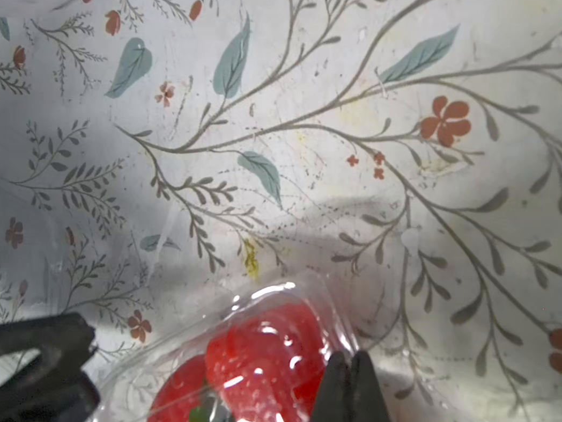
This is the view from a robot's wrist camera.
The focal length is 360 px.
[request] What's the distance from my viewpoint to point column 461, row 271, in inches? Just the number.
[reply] 4.4
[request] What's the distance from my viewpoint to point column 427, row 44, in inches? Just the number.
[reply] 4.3
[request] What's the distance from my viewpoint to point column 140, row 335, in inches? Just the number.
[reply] 7.6
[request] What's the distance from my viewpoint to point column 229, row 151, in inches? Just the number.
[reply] 6.2
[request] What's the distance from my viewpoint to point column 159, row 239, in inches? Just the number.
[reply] 7.2
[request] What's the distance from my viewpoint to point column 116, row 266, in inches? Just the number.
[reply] 7.9
